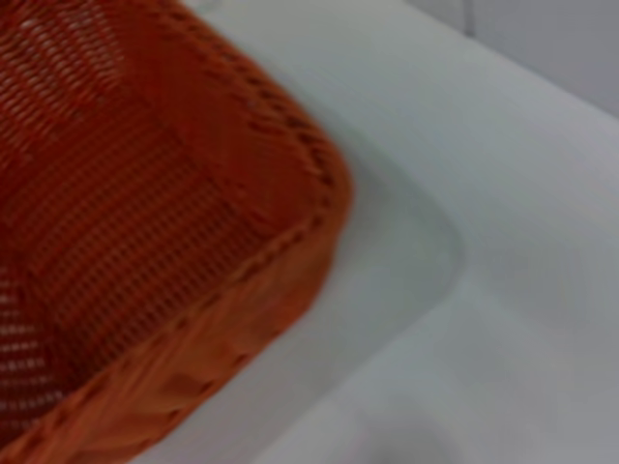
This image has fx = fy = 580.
Depth reading at the white table at [484, 242] (metres)?
=> 0.310
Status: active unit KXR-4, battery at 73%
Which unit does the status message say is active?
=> KXR-4
Calculate the distance from the point at [455, 155] to the white table at [484, 242]. [metres]
=> 0.059
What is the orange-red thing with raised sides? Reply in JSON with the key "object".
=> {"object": "basket"}
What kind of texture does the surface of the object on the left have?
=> A woven, wicker-like texture
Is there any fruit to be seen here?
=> No, none in view
